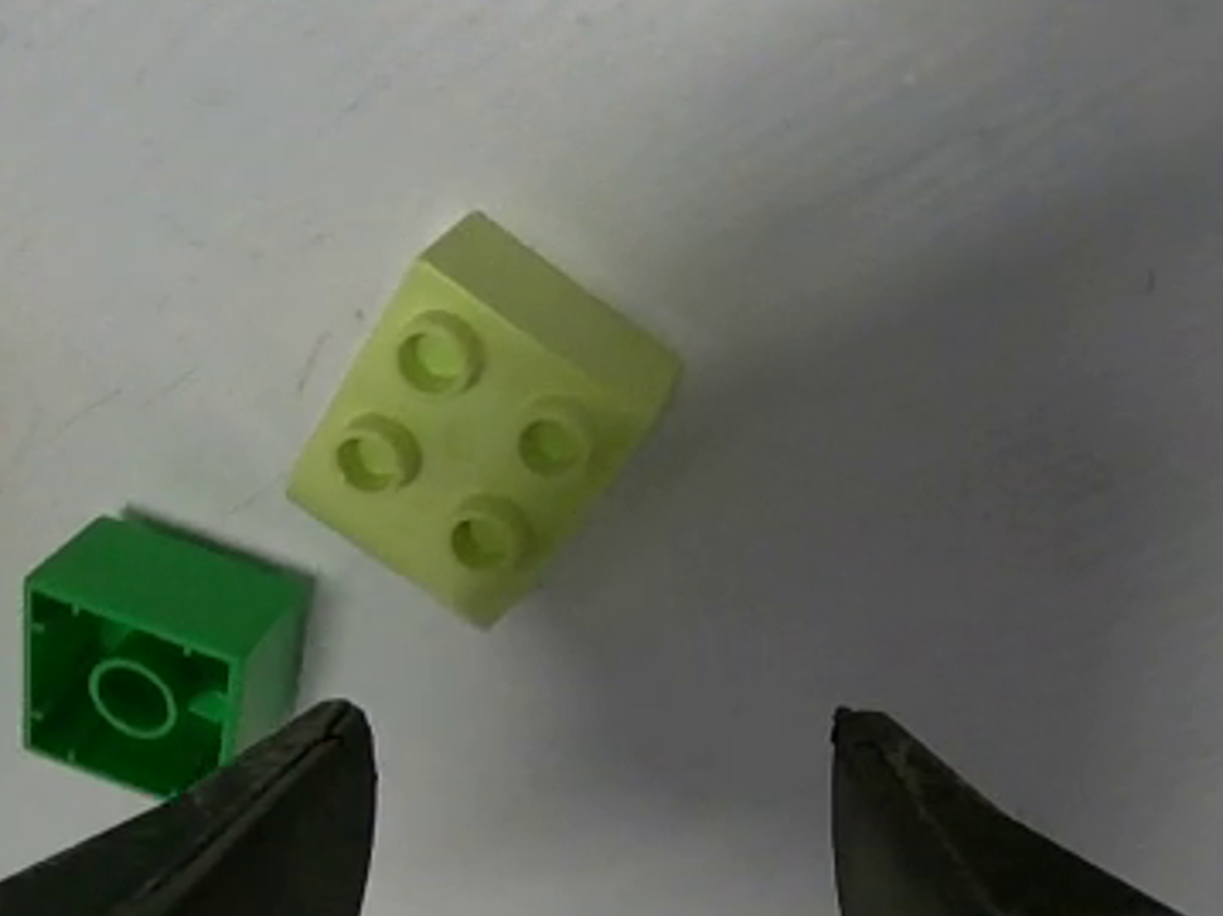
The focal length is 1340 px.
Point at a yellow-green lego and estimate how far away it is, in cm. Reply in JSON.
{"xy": [502, 396], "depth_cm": 15.0}
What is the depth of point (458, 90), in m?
0.153
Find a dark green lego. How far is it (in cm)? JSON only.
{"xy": [168, 635], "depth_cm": 17.5}
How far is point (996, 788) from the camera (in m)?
0.186
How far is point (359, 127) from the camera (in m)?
0.158
